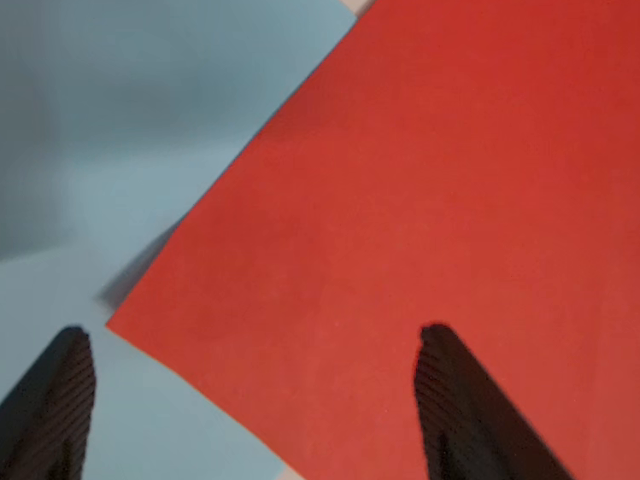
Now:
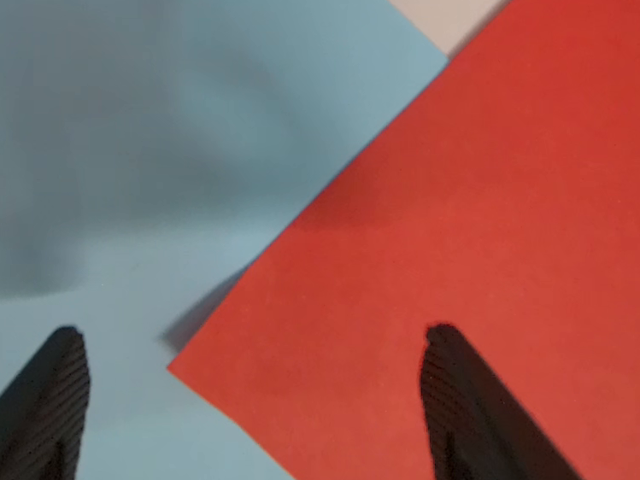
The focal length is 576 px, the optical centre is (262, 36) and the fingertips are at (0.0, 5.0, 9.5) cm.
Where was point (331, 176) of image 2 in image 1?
[256, 130]
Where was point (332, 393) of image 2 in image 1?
[263, 332]
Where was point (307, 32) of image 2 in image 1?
out of view
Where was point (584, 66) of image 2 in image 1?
[471, 19]
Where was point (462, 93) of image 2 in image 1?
[370, 48]
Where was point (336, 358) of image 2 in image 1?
[266, 299]
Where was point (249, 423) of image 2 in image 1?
[185, 369]
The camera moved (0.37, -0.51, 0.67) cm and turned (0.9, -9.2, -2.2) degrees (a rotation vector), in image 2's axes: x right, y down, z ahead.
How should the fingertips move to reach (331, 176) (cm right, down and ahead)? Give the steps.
Same point in image 1: (256, 130)
Lens distortion: small
Corrected for the turn = (256, 130) rotated by (-0.9, 9.2, 2.2) degrees = (345, 142)
Disparity in y = 142 - 176 = -34 px
Pixels from centre = 142 - 36 = 106 px
Depth = (focal length × move down - pixels from centre × move ahead) / disparity = (576 × (-0.51) - 106 × 0.67) / (-34) = (-293.76 - 71.02) / (-34) = -364.78 / (-34) = 10.7 cm
Right of the camera ≈ 1.3 cm
Down from the camera ≈ 2.4 cm
Offset = (right, down, depth) - fingertips = (1.3, 2.4, 10.7) - (0.0, 5.0, 9.5) = (1.3, -2.6, 1.2) cm
Between the fingers? no
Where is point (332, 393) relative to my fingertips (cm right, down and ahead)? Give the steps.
Same point in image 1: (263, 332)
Lens distortion: small
Corrected for the turn = (263, 332) rotated by (-0.9, 9.2, 2.2) degrees = (345, 349)
Disparity in y = 349 - 393 = -44 px
Pixels from centre = 349 - 36 = 313 px
Depth = (focal length × move down - pixels from centre × move ahead) / disparity = (576 × (-0.51) - 313 × 0.67) / (-44) = (-293.76 - 209.71) / (-44) = -503.47 / (-44) = 11.4 cm
Right of the camera ≈ 1.4 cm
Down from the camera ≈ 6.6 cm
Offset = (right, down, depth) - fingertips = (1.4, 6.6, 11.4) - (0.0, 5.0, 9.5) = (1.4, 1.6, 1.9) cm
Between the fingers? no
